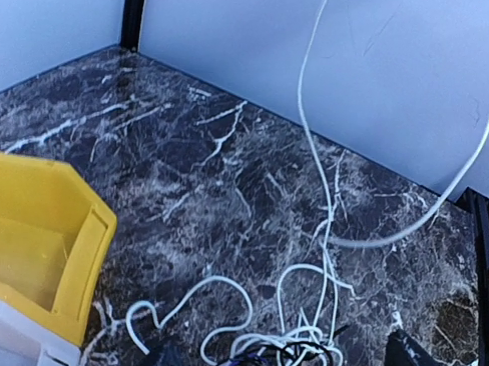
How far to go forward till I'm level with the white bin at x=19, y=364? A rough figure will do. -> 4 centimeters
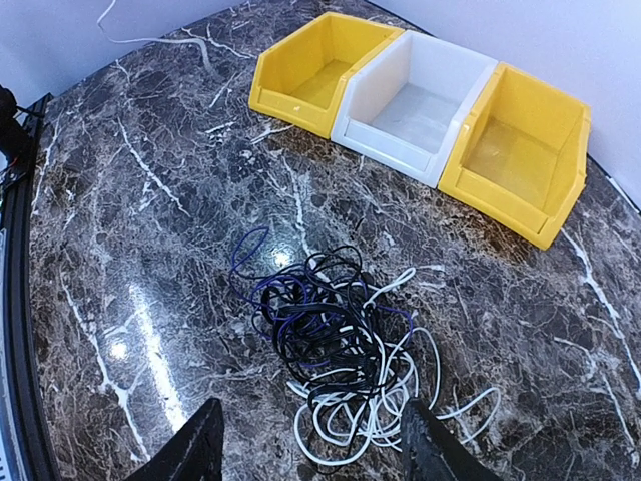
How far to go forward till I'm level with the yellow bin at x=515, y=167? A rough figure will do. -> 28 centimeters
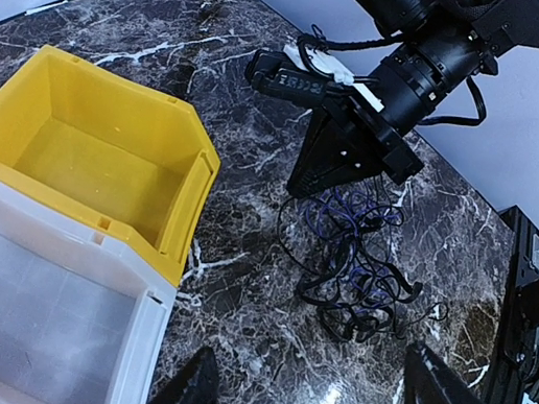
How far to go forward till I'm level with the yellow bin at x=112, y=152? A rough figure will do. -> 21 centimeters
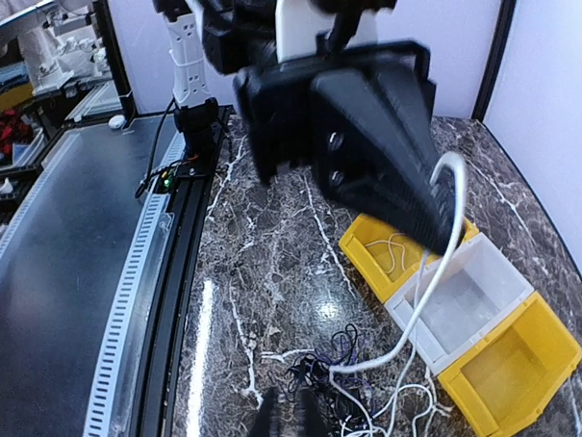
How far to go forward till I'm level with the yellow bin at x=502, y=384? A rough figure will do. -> 17 centimeters
